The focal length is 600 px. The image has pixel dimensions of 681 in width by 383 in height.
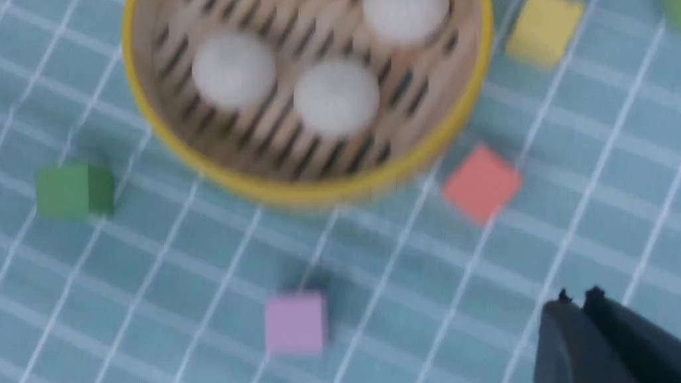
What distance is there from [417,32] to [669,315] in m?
0.233

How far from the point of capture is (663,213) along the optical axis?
1.231 ft

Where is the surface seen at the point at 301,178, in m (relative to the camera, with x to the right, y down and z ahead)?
(-0.025, -0.009, 0.391)

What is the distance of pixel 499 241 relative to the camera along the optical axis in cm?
38.5

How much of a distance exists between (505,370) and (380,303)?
3.45 inches

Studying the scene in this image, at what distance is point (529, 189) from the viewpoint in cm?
38.9

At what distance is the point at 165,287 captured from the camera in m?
0.428

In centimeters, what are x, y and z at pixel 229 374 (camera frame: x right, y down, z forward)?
(-7.5, 12.5, 40.7)

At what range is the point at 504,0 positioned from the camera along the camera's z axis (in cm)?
40.5

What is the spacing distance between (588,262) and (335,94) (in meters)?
0.189

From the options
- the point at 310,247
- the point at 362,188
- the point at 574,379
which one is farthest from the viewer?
the point at 310,247

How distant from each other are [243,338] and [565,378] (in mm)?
345

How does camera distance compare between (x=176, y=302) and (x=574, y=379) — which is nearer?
(x=574, y=379)

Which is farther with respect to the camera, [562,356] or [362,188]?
[362,188]

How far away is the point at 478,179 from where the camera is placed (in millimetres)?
354

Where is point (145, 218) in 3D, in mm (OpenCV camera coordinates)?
(-141, 20, 437)

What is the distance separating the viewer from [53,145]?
463mm

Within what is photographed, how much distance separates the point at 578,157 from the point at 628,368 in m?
0.322

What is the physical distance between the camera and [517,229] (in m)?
0.385

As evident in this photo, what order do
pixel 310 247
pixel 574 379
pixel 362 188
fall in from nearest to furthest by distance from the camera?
pixel 574 379, pixel 362 188, pixel 310 247

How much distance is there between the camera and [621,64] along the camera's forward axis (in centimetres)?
39.2

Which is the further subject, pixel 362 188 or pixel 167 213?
pixel 167 213

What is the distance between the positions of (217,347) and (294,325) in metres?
0.082
